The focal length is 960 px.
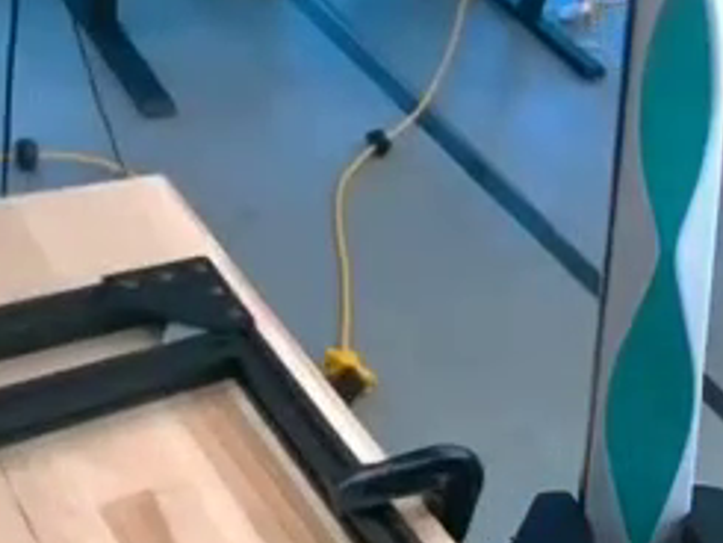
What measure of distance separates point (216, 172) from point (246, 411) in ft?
5.827

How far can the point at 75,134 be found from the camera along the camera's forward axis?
227.6 cm

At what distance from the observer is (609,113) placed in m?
2.895

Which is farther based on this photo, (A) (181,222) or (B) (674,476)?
(A) (181,222)

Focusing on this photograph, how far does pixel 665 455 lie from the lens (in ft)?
0.300

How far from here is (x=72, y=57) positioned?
8.317ft

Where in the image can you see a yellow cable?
(349, 181)

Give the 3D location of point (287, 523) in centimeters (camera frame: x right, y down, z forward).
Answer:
(-3.4, 12.1, 46.5)

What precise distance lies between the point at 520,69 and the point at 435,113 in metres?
0.483

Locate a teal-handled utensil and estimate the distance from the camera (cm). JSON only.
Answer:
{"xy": [668, 275], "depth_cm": 9.0}

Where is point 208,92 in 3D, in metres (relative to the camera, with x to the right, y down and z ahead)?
(-0.360, -0.432, 2.513)

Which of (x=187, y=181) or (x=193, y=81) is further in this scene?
(x=193, y=81)

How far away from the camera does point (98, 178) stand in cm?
215.9

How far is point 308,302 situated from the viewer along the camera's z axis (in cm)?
195.0

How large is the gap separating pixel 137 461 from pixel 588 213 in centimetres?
206.6

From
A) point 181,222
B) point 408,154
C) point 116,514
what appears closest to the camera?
point 116,514

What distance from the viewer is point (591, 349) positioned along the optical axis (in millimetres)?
1992

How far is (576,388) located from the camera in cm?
188.2

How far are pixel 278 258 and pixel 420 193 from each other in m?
0.458
